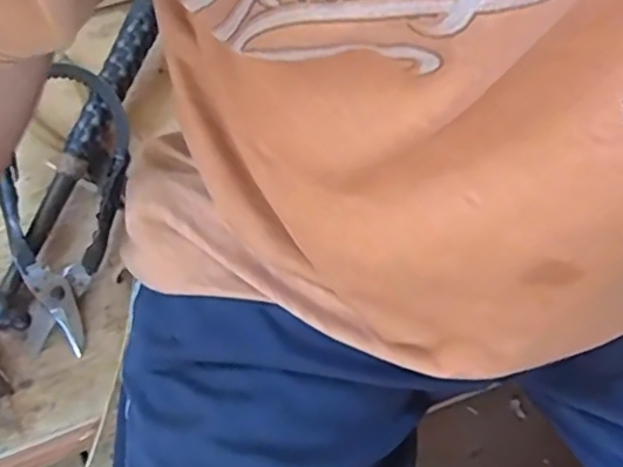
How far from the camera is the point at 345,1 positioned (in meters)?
0.232

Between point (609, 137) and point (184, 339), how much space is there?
22.6cm

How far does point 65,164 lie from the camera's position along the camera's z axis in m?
0.514

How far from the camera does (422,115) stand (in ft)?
0.829

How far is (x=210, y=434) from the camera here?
35.7 cm

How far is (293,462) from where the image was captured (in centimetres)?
36.3

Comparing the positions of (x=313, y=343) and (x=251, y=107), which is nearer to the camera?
(x=251, y=107)

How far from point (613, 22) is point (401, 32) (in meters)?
0.060

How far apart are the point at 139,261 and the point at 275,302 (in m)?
0.084

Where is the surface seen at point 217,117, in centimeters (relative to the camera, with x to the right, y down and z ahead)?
(-4.7, -5.6, 34.5)

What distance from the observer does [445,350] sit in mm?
351

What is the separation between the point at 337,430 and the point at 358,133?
6.96 inches

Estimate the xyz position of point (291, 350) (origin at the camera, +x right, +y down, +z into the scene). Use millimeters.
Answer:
(-11, 62, 368)

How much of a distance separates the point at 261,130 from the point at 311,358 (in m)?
0.122

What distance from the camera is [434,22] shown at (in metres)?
0.217

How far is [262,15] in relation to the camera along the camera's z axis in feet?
0.870

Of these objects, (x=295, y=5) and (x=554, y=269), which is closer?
(x=295, y=5)

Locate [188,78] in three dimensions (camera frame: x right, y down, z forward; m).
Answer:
(-0.060, -0.075, 0.341)

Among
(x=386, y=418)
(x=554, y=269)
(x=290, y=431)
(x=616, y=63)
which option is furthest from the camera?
(x=386, y=418)

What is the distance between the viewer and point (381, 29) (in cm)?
22.9

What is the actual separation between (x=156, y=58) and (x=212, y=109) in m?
0.298

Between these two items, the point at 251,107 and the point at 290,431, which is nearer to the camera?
the point at 251,107

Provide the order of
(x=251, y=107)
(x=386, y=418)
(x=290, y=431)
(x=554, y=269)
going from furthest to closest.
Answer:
1. (x=386, y=418)
2. (x=290, y=431)
3. (x=251, y=107)
4. (x=554, y=269)
